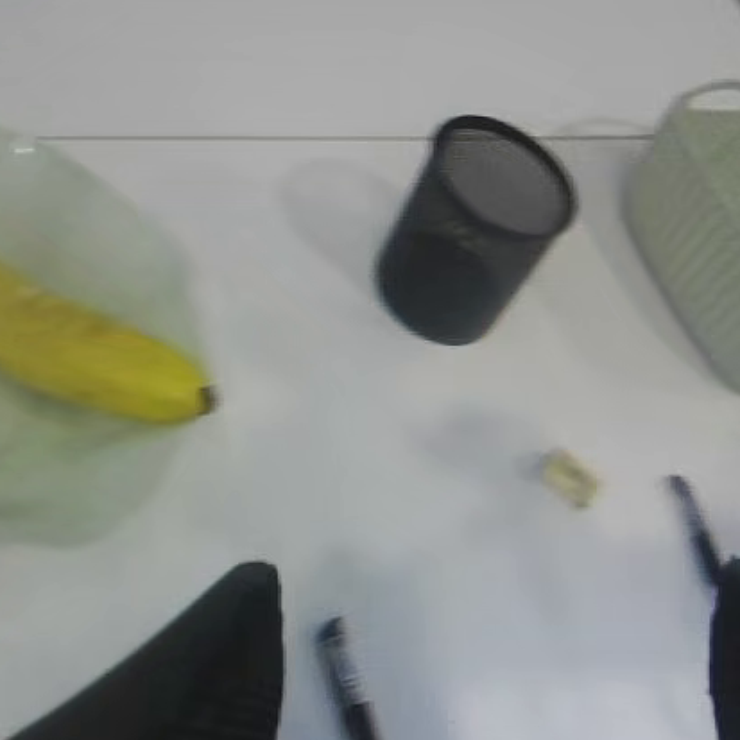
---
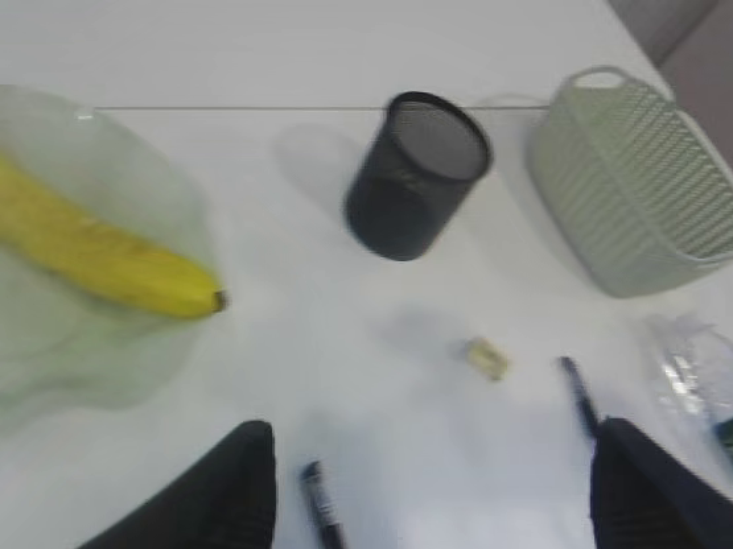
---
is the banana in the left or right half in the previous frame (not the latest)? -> left
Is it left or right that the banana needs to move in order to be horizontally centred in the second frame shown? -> right
